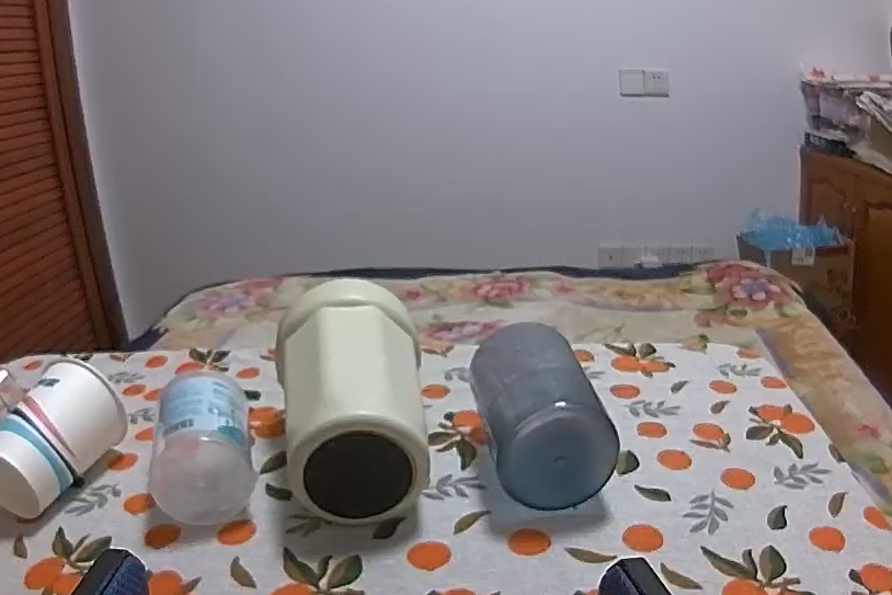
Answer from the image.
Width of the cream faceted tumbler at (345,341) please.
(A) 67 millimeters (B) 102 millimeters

A

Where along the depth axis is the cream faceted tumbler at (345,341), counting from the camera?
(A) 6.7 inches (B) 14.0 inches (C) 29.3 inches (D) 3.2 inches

B

